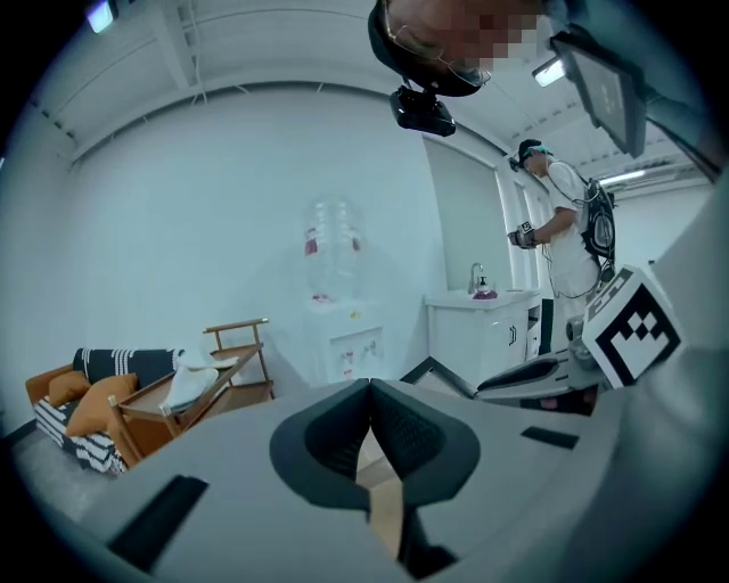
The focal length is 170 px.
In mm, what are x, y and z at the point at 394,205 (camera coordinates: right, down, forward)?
(223, -639, 1198)

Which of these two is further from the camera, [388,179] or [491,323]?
[388,179]

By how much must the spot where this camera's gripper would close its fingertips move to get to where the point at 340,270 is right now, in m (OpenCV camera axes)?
(-0.109, -0.137, 0.584)

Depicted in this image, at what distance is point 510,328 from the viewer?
0.897m

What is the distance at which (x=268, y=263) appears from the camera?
0.960m

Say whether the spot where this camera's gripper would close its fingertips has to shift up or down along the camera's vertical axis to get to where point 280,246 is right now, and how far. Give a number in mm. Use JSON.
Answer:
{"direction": "up", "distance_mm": 327}

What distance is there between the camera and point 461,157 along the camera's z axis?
1554 millimetres

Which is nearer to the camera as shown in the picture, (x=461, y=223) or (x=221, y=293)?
(x=221, y=293)

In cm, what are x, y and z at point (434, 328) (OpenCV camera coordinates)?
(51.6, 28.0, 120.4)

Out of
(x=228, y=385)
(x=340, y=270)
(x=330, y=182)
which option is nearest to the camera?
(x=340, y=270)

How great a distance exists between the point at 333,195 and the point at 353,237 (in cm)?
22.5

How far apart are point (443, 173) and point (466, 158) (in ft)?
2.111

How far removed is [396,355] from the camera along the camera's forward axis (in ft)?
3.872

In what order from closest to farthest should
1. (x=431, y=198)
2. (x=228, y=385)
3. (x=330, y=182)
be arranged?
(x=228, y=385) → (x=330, y=182) → (x=431, y=198)

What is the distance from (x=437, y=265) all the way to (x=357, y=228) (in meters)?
0.829

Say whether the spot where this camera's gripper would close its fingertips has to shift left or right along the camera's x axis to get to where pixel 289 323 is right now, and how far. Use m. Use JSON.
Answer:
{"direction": "left", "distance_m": 0.467}

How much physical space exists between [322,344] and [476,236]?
1.756 meters

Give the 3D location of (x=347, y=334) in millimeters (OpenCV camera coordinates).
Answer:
(-65, 168, 647)

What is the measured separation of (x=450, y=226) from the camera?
4.591 ft

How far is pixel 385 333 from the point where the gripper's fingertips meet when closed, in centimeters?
66.9

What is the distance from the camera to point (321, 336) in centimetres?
60.5

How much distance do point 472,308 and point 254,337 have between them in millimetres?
1223

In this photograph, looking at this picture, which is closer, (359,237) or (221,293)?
(359,237)

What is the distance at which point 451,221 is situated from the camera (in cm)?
140.8

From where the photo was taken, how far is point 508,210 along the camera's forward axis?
186.5cm

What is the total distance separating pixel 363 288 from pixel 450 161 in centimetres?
170.1

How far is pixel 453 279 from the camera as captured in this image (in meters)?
1.388
